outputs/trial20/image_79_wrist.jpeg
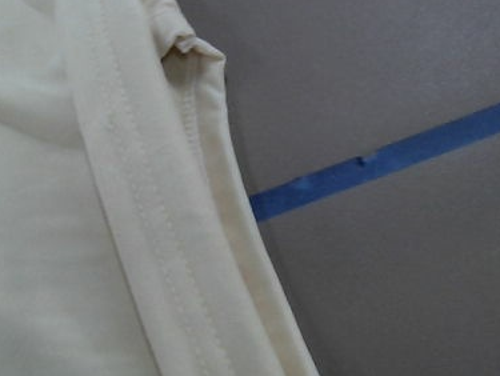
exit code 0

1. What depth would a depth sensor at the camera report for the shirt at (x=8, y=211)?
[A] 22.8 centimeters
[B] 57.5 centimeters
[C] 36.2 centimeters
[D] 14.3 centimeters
[A]
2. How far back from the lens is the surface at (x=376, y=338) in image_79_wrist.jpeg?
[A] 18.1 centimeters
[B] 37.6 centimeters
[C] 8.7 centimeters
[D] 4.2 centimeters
[A]
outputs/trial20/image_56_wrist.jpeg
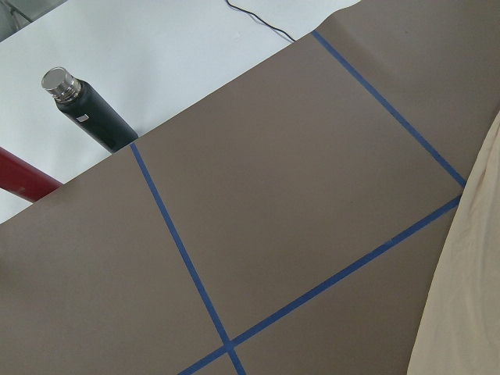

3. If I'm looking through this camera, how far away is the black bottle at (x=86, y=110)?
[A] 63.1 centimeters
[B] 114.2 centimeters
[A]
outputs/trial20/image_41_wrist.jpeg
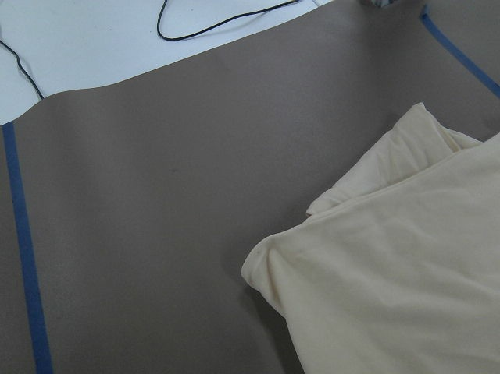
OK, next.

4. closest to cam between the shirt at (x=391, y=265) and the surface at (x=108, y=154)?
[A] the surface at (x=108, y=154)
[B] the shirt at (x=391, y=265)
[B]
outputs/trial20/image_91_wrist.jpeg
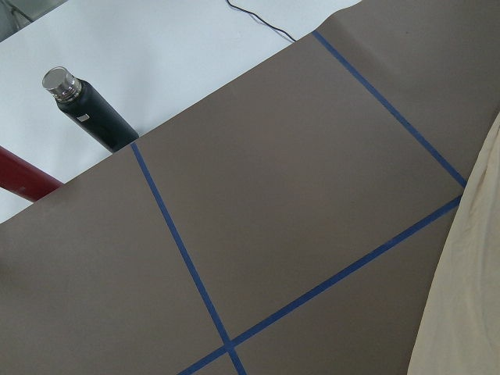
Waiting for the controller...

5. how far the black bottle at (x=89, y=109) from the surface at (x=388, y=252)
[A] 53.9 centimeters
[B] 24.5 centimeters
[A]
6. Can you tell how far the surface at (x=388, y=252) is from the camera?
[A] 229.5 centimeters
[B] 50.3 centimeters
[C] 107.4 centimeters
[B]
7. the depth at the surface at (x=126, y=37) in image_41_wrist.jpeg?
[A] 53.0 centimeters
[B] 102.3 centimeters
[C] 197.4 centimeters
[A]
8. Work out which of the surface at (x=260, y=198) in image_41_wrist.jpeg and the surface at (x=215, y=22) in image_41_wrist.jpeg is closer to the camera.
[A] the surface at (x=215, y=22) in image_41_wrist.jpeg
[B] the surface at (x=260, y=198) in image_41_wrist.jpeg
[B]
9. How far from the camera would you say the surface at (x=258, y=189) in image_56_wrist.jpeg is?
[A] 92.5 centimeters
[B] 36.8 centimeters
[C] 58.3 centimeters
[C]
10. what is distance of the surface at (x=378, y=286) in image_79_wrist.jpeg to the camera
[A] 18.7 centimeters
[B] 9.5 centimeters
[A]
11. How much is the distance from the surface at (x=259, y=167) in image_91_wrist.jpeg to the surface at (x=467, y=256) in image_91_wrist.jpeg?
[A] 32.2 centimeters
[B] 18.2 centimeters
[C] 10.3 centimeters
[A]
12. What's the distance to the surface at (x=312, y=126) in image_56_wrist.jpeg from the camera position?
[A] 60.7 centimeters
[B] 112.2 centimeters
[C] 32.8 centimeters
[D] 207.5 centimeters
[A]
